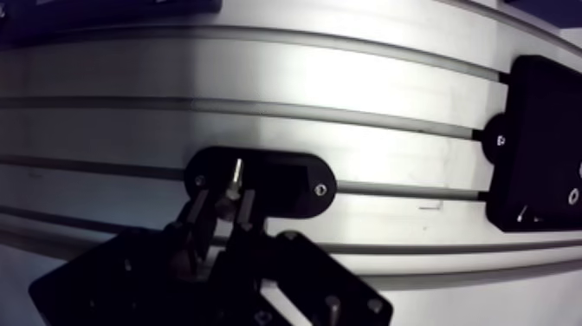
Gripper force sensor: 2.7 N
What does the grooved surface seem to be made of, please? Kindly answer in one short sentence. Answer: It seems to be made of metal, possibly aluminium.
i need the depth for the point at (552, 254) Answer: 27.1 cm
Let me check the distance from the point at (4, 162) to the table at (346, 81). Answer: 30.0 cm
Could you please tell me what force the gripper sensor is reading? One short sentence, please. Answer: The gripper force sensor reads 2.7 N.
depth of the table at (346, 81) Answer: 21.6 cm
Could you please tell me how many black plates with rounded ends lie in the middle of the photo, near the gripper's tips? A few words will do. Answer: Just one plate.
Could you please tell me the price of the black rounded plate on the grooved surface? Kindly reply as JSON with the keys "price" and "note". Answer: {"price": null, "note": "The price can't be told from the photo."}
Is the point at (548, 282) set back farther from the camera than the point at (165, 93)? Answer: yep
